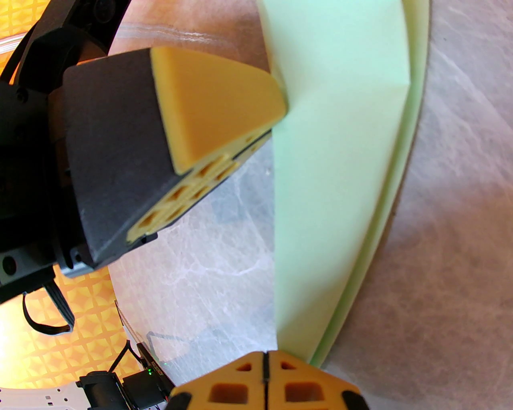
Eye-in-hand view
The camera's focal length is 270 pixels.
Operator: Robot, how far up or down in your own frame do you need to shift to line up with the paper @ [339, 57]?
[a] 9.6 centimeters up
[b] 9.6 centimeters down
Robot: [a]
Operator: Lateral shift needed to align the end effector with the paper @ [339, 57]?
Robot: 1.9 centimeters to the right
Operator: Please tell me the depth of the paper @ [339, 57] as seen from the camera.
[a] 10.1 centimeters
[b] 3.6 centimeters
[c] 6.0 centimeters
Robot: [c]
